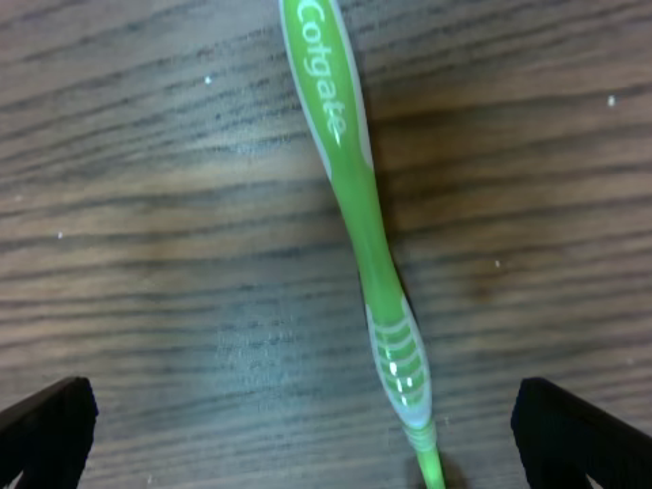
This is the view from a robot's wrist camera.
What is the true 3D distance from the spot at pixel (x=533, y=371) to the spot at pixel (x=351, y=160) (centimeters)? 8.0 cm
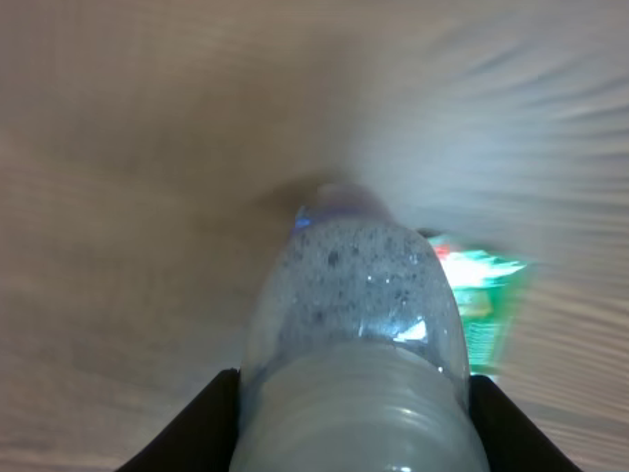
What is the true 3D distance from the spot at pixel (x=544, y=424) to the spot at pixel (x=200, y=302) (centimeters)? 21.0 cm
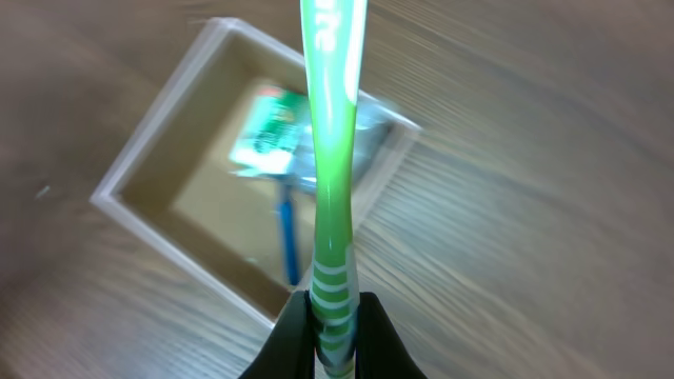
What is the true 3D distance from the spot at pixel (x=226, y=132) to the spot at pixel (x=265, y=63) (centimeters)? 8.9 cm
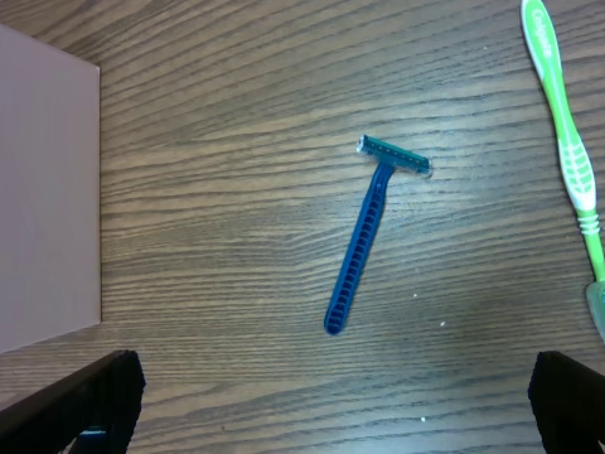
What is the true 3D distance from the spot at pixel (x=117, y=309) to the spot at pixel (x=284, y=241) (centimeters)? 13.8 cm
